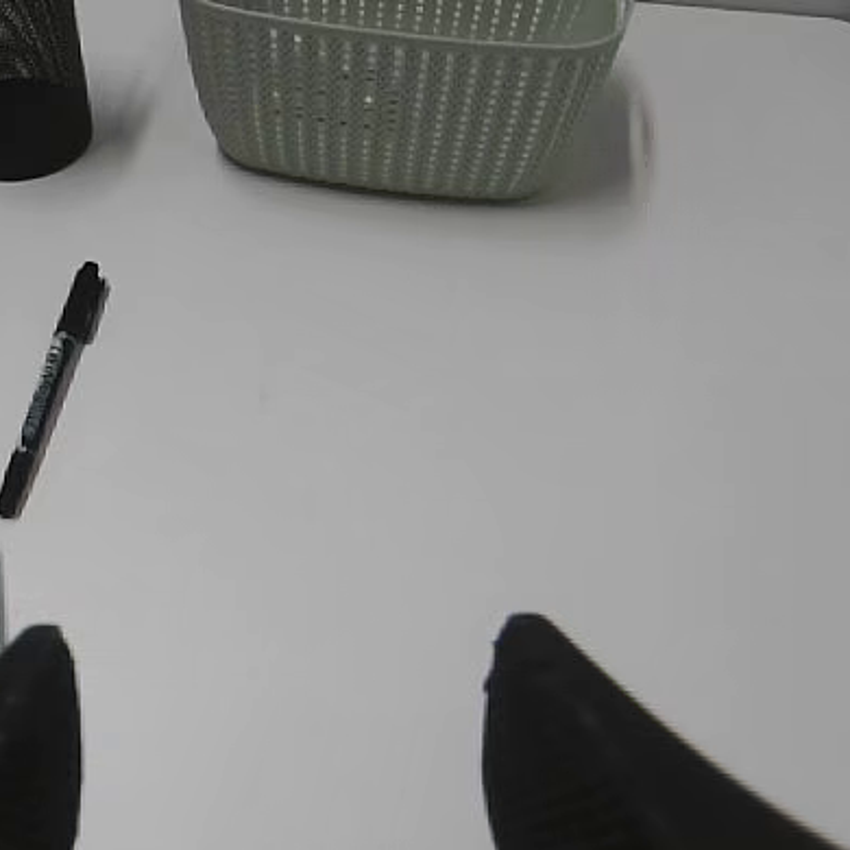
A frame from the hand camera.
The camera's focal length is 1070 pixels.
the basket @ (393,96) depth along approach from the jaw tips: 382 millimetres
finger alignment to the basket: Right: 52 millimetres, up: 34 millimetres
